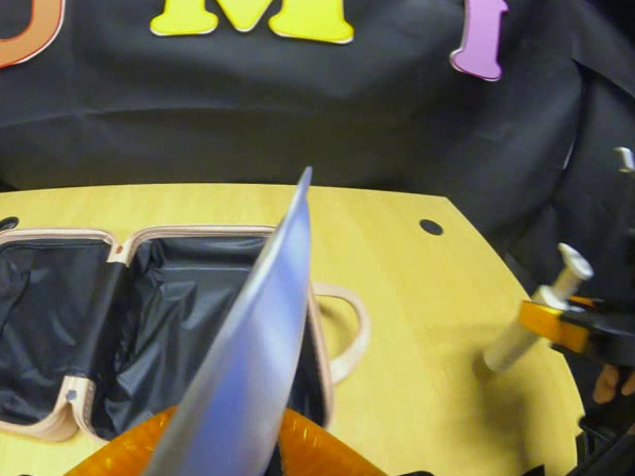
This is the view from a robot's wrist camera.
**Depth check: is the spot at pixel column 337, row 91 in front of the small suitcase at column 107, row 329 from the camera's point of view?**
nope

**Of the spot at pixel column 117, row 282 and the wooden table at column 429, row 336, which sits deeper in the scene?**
wooden table at column 429, row 336

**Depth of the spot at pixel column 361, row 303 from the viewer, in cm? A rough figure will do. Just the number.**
36

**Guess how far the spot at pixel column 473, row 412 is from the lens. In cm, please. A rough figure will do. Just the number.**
33

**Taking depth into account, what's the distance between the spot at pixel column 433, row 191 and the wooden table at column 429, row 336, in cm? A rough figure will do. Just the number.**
45

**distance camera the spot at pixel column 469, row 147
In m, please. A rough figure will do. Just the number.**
0.68

